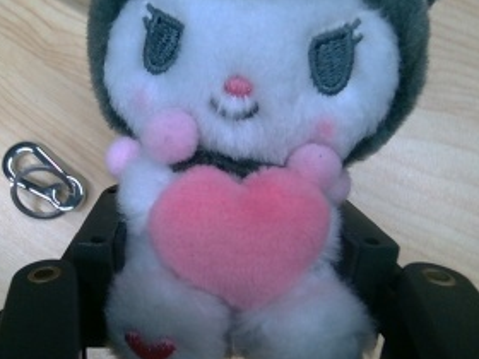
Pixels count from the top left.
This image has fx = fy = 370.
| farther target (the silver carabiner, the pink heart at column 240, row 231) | the silver carabiner |
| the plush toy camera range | 7.2 cm |
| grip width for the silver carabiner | 3.2 cm |
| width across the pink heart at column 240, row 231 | 3.2 cm |
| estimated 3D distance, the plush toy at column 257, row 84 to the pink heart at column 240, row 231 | 2.9 cm |
